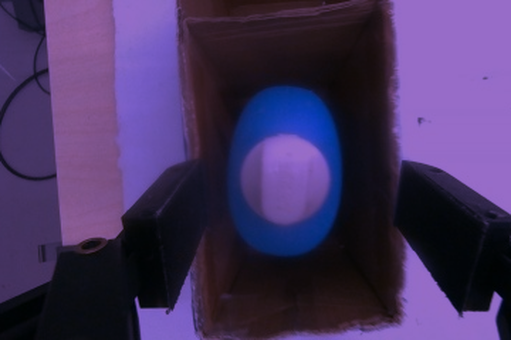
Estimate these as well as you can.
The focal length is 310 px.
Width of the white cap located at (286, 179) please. Somewhere near 30 mm.
